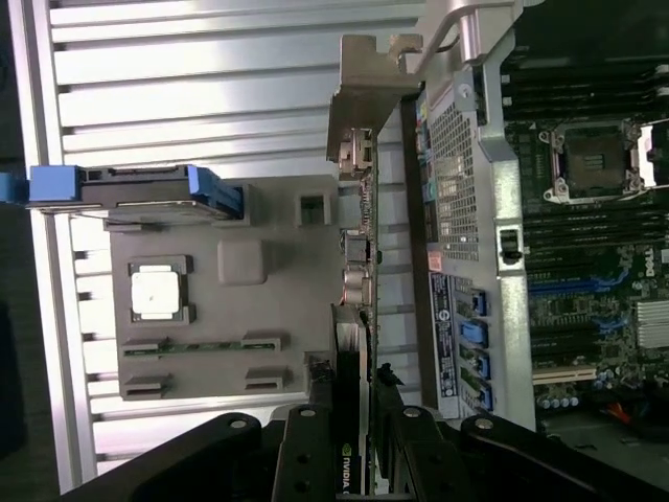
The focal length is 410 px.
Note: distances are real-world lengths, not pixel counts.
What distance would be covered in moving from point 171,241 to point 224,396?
156 mm

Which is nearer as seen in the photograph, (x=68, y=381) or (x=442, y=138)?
(x=442, y=138)

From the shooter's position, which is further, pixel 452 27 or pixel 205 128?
pixel 205 128

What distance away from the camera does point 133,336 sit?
388mm

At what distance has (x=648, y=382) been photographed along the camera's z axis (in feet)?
1.289

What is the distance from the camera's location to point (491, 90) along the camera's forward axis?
0.815 ft

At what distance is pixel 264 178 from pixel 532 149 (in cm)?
25.4

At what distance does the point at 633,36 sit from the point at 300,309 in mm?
367

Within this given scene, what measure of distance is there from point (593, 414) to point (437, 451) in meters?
0.385

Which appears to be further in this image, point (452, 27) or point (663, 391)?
point (663, 391)

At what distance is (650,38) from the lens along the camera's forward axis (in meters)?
0.343

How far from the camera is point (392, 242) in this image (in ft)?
1.325

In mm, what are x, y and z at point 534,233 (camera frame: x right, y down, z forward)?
(190, -21, 386)

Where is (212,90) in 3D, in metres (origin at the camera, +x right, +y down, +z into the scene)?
(-0.117, -0.160, 0.396)

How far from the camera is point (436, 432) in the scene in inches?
3.77

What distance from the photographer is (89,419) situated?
40.1cm

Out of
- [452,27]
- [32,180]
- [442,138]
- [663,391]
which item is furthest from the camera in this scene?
[663,391]

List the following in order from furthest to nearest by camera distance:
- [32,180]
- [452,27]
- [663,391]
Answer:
[663,391]
[452,27]
[32,180]

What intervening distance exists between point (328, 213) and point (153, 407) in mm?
257

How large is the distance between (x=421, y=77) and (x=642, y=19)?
162 millimetres

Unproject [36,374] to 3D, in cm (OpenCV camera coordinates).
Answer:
(-89.7, 35.9, 122.6)

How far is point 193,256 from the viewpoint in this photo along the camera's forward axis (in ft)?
1.285

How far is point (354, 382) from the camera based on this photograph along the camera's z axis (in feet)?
0.447
